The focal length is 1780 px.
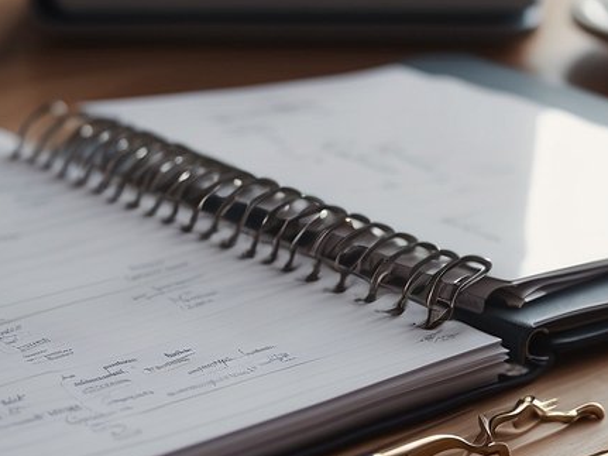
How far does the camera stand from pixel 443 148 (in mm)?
952

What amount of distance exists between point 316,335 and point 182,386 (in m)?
0.07

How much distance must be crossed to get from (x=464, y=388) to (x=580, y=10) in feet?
1.62

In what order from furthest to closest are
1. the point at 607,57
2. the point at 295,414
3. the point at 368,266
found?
the point at 607,57, the point at 368,266, the point at 295,414

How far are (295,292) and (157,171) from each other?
14cm

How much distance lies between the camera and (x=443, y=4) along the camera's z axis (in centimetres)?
121

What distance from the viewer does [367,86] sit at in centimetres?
106

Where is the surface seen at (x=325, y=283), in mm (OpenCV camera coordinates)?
(10, 25, 811)

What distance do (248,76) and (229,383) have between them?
48cm

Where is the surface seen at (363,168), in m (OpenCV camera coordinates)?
(0.03, -0.03, 0.92)

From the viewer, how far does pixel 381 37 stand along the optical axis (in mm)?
1215

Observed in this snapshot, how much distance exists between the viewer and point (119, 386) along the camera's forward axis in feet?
2.33

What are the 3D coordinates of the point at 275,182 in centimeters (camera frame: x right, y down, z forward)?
(-1, -2, 88)

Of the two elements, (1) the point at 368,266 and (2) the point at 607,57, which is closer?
(1) the point at 368,266

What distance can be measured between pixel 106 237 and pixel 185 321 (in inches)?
4.6

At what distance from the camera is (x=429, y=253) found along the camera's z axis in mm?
796

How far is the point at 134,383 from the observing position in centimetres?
71

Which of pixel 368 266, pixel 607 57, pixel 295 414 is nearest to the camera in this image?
pixel 295 414

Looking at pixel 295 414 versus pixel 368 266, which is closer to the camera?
pixel 295 414

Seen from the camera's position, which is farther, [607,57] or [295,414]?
[607,57]

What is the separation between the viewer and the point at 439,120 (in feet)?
3.29

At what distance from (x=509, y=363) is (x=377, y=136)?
250 mm

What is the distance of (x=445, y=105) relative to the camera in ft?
3.38
